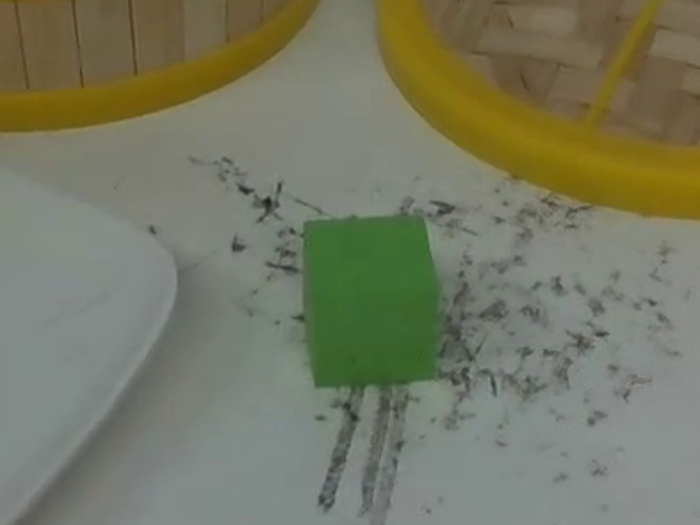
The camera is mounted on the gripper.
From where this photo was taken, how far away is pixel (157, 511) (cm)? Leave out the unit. 41.8
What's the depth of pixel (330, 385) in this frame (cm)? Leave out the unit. 45.5
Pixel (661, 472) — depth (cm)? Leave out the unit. 43.6
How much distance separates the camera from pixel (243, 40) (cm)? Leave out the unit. 56.1
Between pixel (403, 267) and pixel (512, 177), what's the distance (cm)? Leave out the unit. 10.1
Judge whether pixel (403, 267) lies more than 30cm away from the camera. yes
